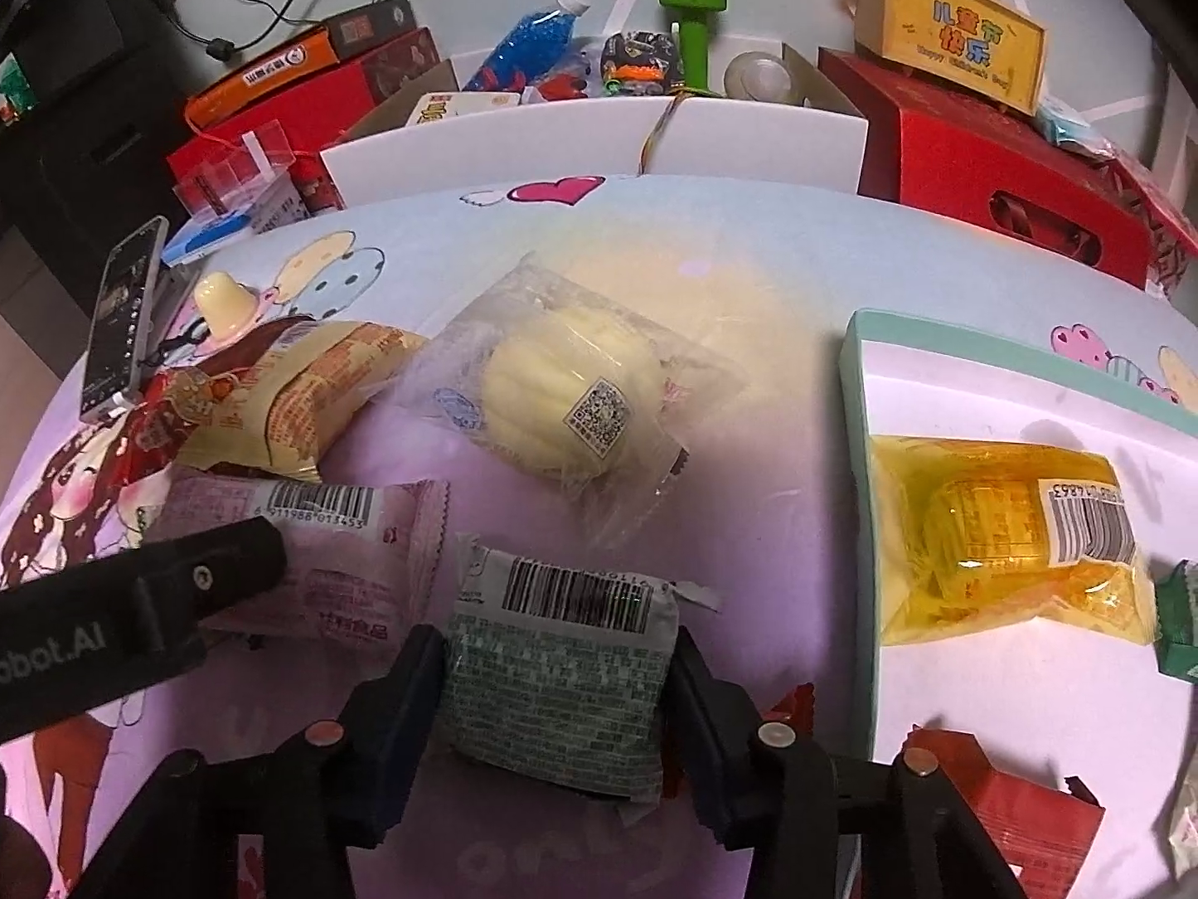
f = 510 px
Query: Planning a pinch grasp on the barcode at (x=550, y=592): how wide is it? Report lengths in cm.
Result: 1.1 cm
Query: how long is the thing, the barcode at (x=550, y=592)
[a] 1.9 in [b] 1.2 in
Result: [b] 1.2 in
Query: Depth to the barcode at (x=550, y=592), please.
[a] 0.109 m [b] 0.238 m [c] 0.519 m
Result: [a] 0.109 m
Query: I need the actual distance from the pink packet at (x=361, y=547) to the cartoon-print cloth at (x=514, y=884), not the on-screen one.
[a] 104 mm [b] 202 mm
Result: [a] 104 mm
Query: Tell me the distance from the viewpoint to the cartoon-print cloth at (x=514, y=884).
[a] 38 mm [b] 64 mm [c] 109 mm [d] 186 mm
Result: [c] 109 mm
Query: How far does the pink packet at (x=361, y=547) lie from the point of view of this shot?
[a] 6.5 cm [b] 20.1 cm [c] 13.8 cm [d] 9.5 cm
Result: [c] 13.8 cm
